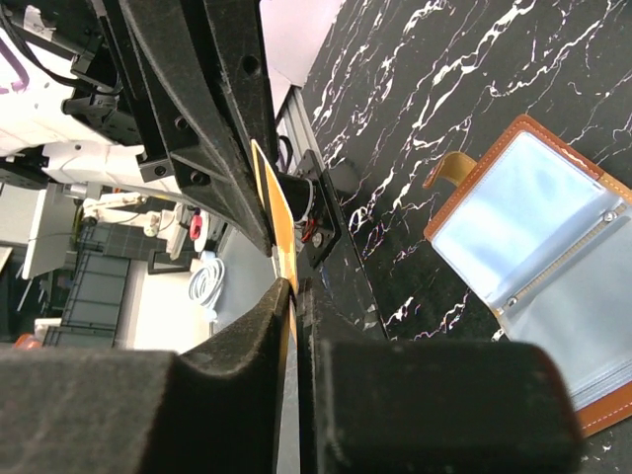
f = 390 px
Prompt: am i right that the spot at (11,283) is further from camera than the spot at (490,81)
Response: Yes.

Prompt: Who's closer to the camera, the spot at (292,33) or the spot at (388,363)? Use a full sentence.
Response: In the comparison between the spot at (292,33) and the spot at (388,363), the closer to the camera is the spot at (388,363).

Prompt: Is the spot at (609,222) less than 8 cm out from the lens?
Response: No.

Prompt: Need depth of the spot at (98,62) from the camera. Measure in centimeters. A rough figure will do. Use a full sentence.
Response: As far as I can tell, the spot at (98,62) is 25 cm from the camera.

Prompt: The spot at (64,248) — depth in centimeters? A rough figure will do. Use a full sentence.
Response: In this image, the depth of the spot at (64,248) is roughly 109 cm.

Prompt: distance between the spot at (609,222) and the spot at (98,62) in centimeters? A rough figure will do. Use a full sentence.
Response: The spot at (609,222) and the spot at (98,62) sit about 32 cm from each other.

